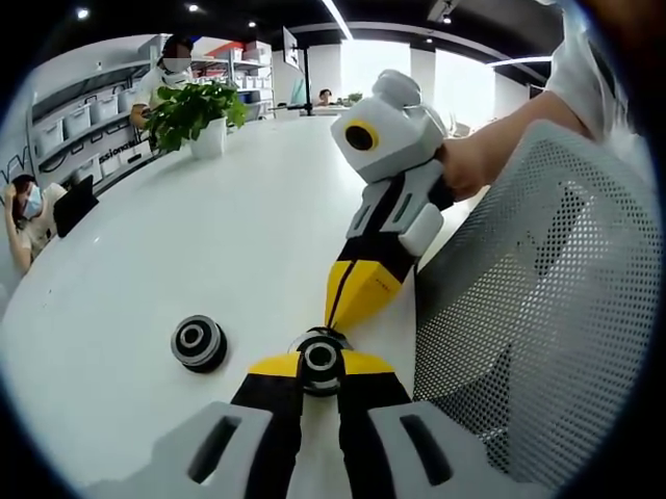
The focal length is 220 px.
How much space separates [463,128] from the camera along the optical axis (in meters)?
3.25

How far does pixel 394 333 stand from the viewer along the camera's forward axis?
0.504 feet

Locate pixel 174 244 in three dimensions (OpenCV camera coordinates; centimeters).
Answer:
(-20.8, -1.1, 24.2)

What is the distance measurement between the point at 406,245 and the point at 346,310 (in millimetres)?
51

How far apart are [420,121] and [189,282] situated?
250 millimetres

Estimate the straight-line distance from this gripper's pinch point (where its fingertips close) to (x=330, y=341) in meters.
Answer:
0.02

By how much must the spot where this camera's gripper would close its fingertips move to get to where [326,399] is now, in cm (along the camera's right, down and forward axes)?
(-0.6, 3.4, 0.1)

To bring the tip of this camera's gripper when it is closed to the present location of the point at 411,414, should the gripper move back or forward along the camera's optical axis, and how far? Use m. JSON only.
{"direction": "back", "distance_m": 0.063}

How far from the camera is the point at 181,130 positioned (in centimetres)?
49.7

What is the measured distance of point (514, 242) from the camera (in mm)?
117

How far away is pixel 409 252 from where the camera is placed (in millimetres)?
125

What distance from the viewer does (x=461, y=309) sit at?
152 mm

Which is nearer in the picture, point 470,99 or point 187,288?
point 187,288

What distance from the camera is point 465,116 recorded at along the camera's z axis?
347.6 cm

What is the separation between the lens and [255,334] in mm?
153

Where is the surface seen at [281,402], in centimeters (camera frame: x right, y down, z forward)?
(-1.8, 5.5, 6.6)

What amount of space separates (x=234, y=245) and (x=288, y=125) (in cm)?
108.0

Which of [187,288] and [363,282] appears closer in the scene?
[363,282]

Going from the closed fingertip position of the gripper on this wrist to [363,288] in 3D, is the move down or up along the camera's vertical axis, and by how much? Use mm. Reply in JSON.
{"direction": "up", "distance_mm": 39}

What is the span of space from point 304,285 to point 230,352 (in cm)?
8.6

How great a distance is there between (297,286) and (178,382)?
0.433ft

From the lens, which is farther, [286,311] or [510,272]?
[286,311]

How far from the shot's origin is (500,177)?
12.6 cm

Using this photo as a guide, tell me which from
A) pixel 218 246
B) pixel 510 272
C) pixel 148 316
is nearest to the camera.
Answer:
pixel 510 272

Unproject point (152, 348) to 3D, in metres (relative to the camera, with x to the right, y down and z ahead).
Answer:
(-0.153, 0.083, 0.130)

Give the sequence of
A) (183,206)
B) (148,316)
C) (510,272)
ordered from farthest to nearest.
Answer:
1. (183,206)
2. (148,316)
3. (510,272)

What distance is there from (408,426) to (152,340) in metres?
0.20
